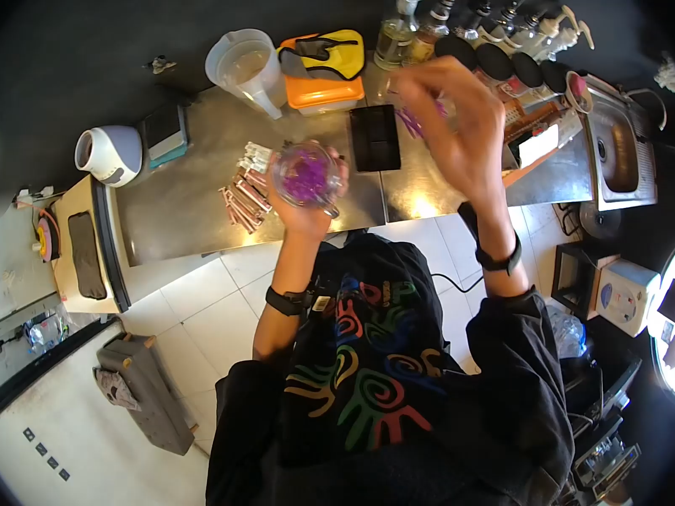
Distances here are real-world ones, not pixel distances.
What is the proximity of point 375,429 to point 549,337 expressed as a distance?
0.27m

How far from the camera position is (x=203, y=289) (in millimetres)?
1479

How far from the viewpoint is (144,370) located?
130.8cm

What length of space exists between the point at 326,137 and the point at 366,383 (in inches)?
20.89

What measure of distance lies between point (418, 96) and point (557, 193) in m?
0.78

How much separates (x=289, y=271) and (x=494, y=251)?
256 millimetres

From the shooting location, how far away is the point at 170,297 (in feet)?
4.90

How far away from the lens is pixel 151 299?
151.0 cm

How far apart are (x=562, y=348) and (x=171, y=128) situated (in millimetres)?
2219

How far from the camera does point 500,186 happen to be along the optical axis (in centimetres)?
18.8

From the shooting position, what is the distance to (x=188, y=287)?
4.772 ft

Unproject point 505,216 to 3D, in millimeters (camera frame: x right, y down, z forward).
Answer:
(163, -36, 212)

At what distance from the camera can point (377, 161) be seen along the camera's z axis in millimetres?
576

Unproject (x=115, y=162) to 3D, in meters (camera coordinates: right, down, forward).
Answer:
(-0.600, -0.249, 0.476)

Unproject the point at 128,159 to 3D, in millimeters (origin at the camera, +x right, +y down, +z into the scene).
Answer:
(-616, -280, 543)

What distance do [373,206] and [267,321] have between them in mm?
374

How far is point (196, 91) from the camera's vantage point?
1.722ft

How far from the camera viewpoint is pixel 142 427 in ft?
4.40
